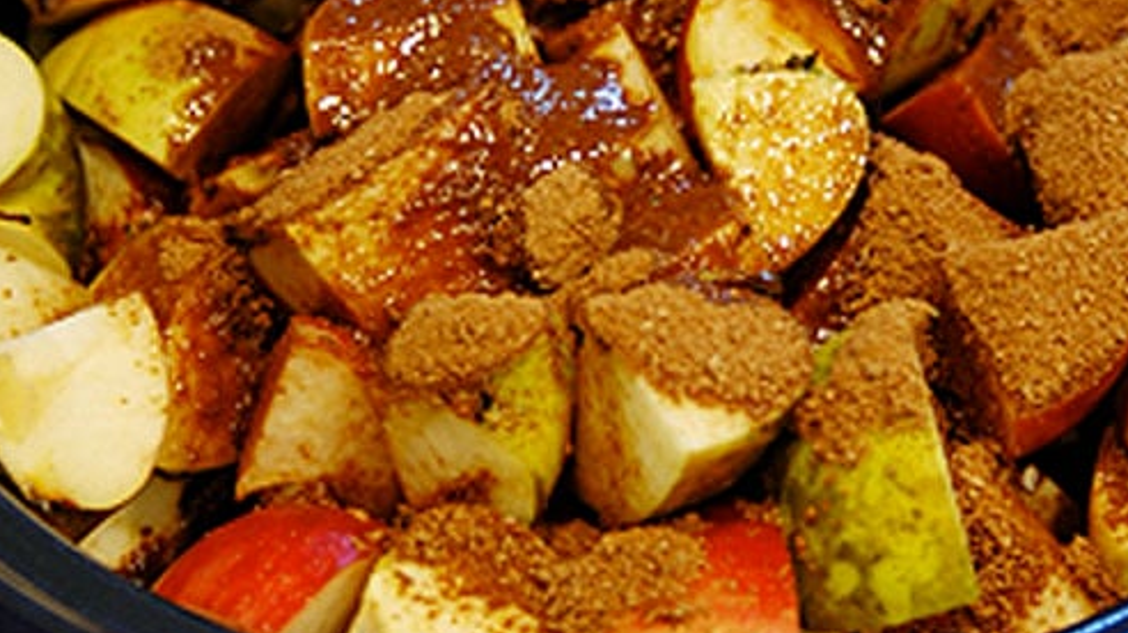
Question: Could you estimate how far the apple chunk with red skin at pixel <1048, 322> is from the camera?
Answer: Roughly 23.2 inches.

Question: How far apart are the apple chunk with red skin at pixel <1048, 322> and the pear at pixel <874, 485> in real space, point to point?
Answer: Roughly 1.7 inches.

